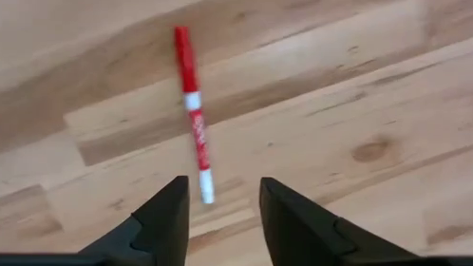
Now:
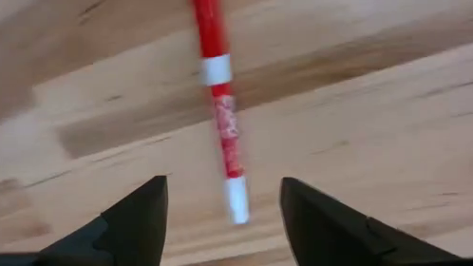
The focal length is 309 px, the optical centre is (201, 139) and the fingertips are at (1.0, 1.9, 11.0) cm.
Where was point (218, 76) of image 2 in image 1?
[194, 104]
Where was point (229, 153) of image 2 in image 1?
[201, 154]
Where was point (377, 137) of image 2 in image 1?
[290, 139]
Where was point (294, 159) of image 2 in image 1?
[243, 156]
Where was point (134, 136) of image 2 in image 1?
[135, 146]
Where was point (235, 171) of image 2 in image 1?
[204, 166]
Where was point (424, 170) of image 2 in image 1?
[318, 159]
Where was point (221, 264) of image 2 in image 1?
[194, 241]
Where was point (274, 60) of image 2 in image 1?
[226, 94]
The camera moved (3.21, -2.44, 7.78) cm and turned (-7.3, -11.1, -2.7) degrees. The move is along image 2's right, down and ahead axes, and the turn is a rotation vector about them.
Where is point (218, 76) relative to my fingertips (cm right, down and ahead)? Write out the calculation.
In image 1: (194, 104)
Lens distortion: small
Corrected for the turn = (194, 104) rotated by (7.3, 11.1, 2.7) degrees = (258, 63)
Disparity in x = 258 - 218 = 40 px
Pixels from centre = 258 - 201 = 57 px
Depth = (focal length * move right - pixels from centre * move ahead) / disparity = (309 * 3.21 - 57 * 7.78) / 40 = (991.89 - 443.46) / 40 = 548.43 / 40 = 13.7 cm
Right of the camera = (x - centre x) * depth / focal length = (218 - 201) * 13.7 / 309 = 0.8 cm
Down from the camera = (y - centre y) * depth / focal length = (76 - 139) * 13.7 / 309 = -2.8 cm
Offset = (right, down, depth) - fingertips = (0.8, -2.8, 13.7) - (1.0, 1.9, 11.0) = (-0.2, -4.7, 2.7) cm
Between the fingers? no
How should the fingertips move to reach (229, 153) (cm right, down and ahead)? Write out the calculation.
In image 1: (201, 154)
Lens distortion: small
Corrected for the turn = (201, 154) rotated by (7.3, 11.1, 2.7) degrees = (262, 116)
Disparity in y = 116 - 153 = -37 px
Pixels from centre = 116 - 139 = -23 px
Depth = (focal length * move down - pixels from centre * move ahead) / disparity = (309 * (-2.44) - (-23) * 7.78) / (-37) = (-753.96 - (-178.94)) / (-37) = -575.02 / (-37) = 15.5 cm
Right of the camera = (x - centre x) * depth / focal length = (229 - 201) * 15.5 / 309 = 1.4 cm
Down from the camera = (y - centre y) * depth / focal length = (153 - 139) * 15.5 / 309 = 0.7 cm
Offset = (right, down, depth) - fingertips = (1.4, 0.7, 15.5) - (1.0, 1.9, 11.0) = (0.4, -1.2, 4.5) cm
Between the fingers? no
